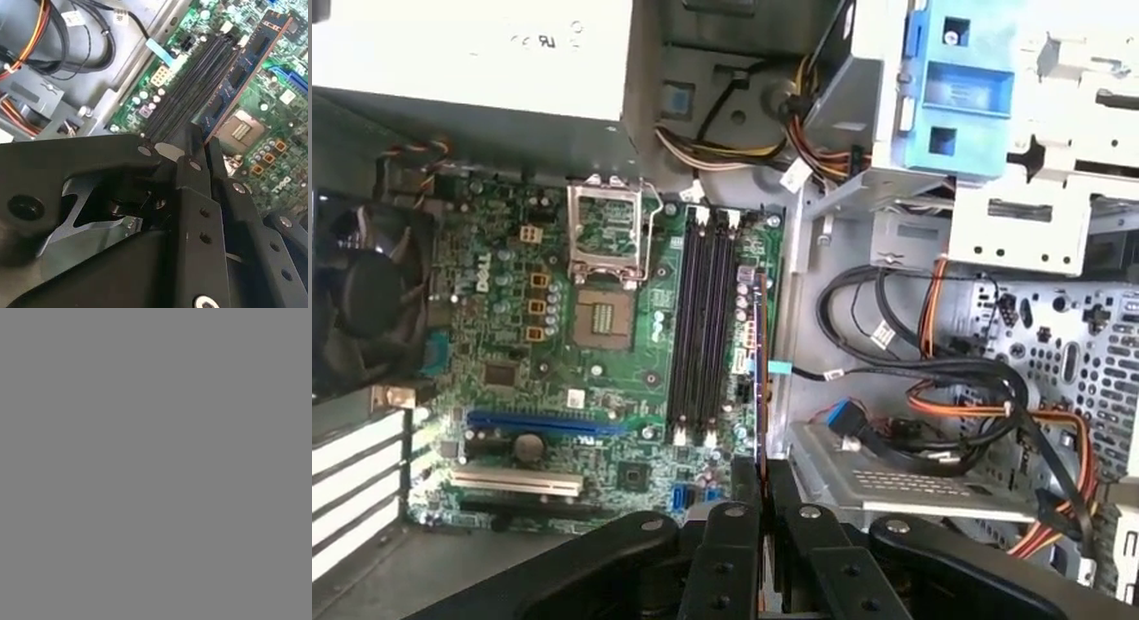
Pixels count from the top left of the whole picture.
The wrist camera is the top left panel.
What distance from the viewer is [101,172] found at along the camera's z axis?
3.82 inches

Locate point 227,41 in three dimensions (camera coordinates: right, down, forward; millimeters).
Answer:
(70, -105, 314)

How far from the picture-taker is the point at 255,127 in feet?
1.168

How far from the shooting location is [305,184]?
15.08 inches

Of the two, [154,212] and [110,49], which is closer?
[154,212]

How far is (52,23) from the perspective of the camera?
0.337 m

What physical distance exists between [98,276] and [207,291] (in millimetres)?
22

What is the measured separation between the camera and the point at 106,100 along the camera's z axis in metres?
0.365

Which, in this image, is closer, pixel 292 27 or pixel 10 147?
pixel 10 147

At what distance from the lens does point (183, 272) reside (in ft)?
0.228

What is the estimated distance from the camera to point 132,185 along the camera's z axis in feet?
0.360

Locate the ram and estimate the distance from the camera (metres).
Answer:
(250, 64), 0.148 metres

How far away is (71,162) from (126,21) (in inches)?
10.86

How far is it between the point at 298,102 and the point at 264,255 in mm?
297

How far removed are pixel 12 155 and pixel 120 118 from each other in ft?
0.940

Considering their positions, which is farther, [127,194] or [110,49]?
[110,49]

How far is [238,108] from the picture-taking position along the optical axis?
34.9 cm

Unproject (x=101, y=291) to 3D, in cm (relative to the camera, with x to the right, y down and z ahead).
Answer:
(-1.0, 2.6, 6.6)
